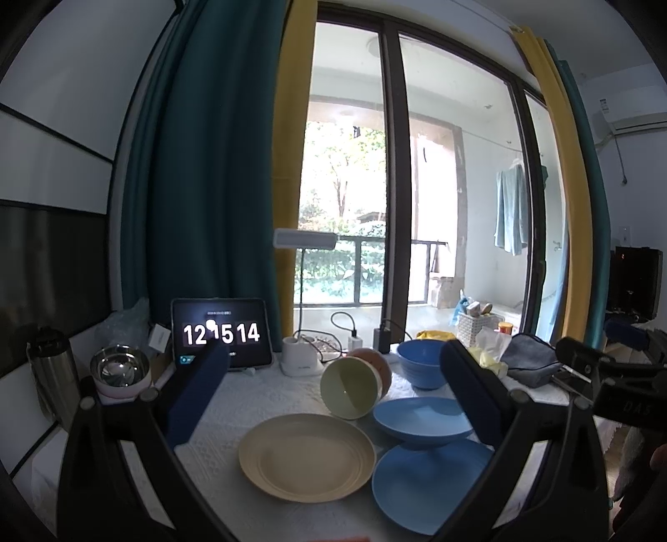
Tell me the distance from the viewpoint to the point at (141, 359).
13.1 inches
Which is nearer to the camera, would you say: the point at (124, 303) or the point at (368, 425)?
the point at (368, 425)
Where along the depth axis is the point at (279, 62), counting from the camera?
20.9 inches
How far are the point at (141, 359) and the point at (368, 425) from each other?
16.3 inches
